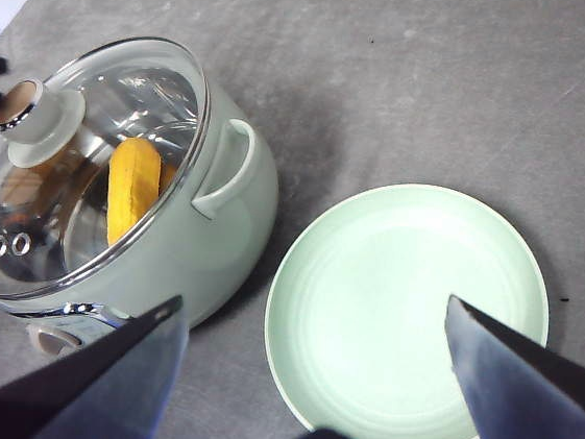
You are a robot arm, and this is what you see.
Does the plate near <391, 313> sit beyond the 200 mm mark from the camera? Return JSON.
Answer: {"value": true}
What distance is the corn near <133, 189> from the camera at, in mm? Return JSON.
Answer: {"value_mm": 411}
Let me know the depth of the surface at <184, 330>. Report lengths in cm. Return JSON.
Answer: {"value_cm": 12.5}
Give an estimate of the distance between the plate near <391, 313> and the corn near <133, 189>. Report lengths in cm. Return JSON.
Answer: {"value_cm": 23.9}
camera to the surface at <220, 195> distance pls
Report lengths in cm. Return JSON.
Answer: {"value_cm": 31.9}
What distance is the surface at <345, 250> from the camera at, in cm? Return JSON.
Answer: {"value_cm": 39.0}
